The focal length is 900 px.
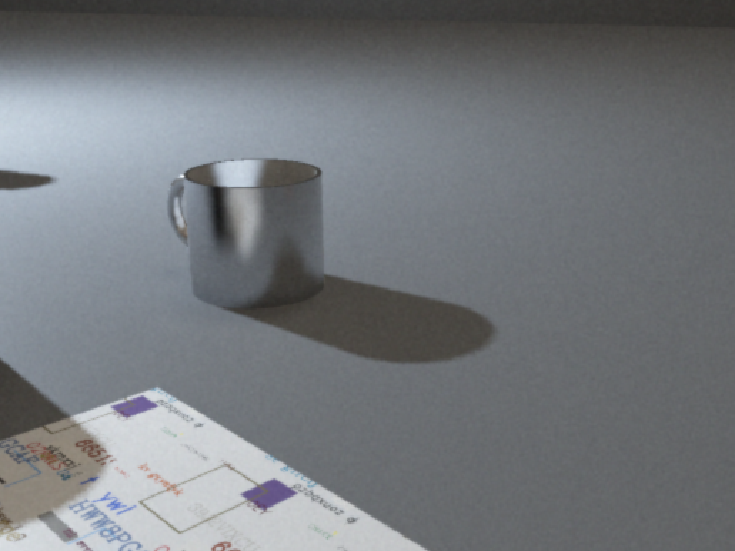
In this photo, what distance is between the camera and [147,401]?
0.44m

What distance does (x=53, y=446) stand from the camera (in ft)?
1.31

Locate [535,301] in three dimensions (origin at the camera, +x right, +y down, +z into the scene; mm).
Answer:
(107, 17, 564)

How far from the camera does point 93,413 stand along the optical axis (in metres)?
0.43

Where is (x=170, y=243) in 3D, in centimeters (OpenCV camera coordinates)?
(-14.7, -2.4, 68.8)

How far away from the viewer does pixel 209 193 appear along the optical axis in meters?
0.54

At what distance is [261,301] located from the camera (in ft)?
1.82

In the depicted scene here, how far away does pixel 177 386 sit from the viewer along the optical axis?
0.46 m

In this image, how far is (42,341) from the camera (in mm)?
511

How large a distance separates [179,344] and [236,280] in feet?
0.21

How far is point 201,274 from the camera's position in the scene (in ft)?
1.85

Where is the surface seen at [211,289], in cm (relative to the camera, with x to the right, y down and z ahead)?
(-9.5, 0.8, 56.0)

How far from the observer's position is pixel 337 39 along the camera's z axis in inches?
102.14
